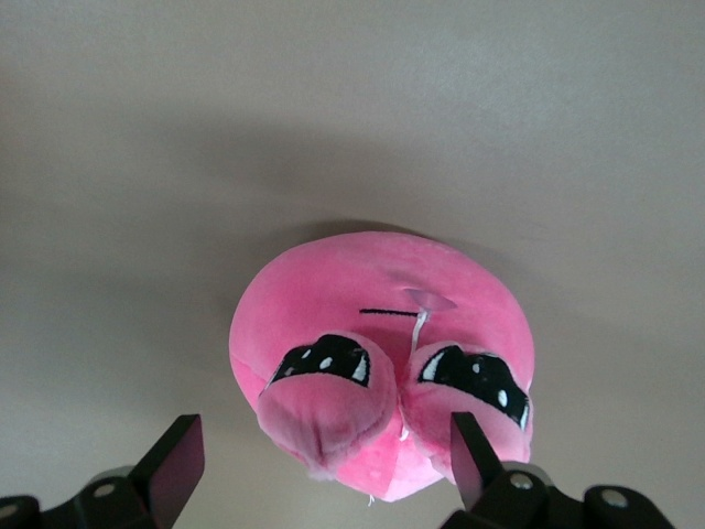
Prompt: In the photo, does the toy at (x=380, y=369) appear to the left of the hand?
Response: no

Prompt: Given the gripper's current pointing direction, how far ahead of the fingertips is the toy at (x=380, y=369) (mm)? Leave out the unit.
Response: 21

